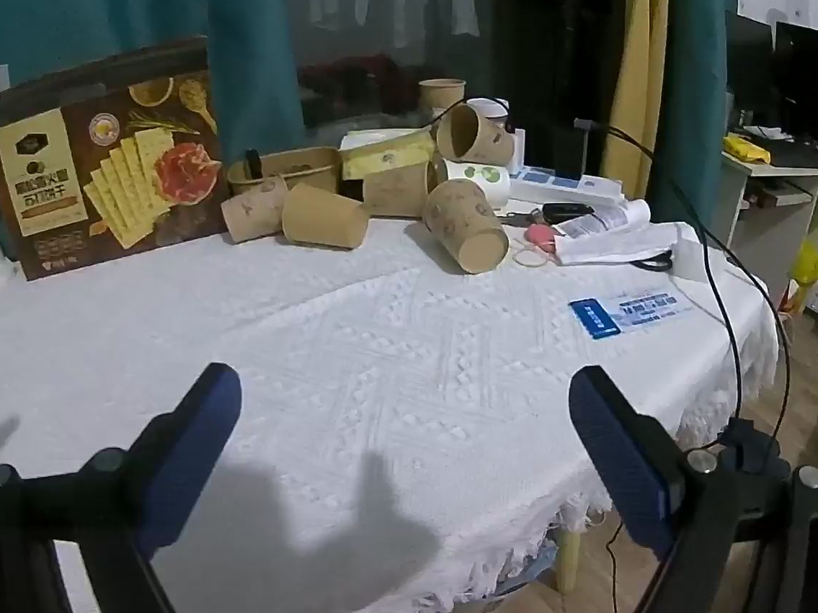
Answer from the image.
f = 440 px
Give me the width of the cup near (458, 212), please. Tell me briefly.
Answer: Somewhere near 6.2 cm.
